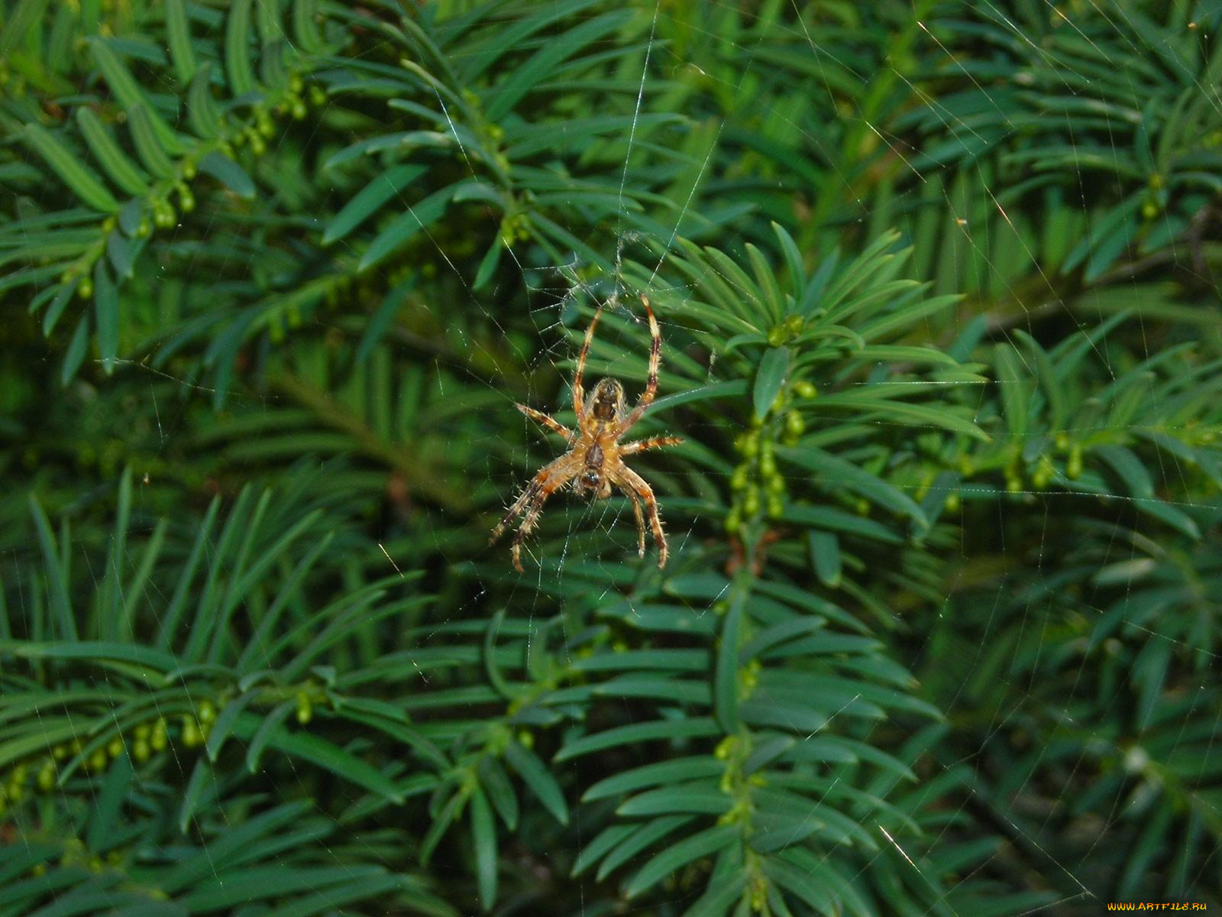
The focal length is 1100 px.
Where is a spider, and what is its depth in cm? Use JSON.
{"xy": [598, 450], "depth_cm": 13.4}
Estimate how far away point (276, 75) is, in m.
0.082
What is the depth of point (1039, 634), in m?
0.096
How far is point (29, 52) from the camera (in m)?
0.087
